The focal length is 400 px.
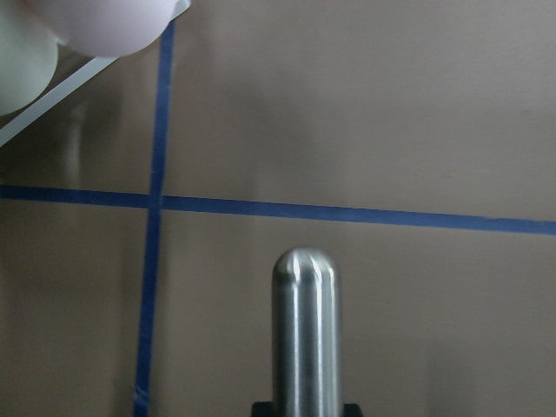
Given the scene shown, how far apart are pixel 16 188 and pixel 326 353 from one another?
261 millimetres

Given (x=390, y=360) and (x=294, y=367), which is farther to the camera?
(x=390, y=360)

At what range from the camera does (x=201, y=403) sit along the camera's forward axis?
0.899 ft

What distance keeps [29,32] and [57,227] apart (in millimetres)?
139

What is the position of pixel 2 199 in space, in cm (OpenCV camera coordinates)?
(-19.8, -0.8, 28.8)

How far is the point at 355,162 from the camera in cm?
28.3

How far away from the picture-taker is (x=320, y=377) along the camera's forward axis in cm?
13.1

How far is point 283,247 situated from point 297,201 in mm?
34

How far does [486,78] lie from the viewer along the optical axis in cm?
28.4

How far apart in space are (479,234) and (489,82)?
0.108 metres

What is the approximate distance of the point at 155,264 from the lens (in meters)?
0.282

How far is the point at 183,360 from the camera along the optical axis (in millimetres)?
277

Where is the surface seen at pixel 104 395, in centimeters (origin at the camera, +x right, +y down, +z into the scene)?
(-12.0, 12.7, 27.8)

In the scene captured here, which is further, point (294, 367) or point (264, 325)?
point (264, 325)

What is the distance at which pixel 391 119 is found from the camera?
11.19 inches

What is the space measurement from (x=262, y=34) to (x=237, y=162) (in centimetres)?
9.4

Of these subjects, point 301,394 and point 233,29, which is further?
point 233,29

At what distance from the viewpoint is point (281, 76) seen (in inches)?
11.35

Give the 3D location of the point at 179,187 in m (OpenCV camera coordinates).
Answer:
(-0.070, -0.017, 0.285)

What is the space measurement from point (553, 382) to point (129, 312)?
293 mm

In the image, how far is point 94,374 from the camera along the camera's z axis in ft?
0.915
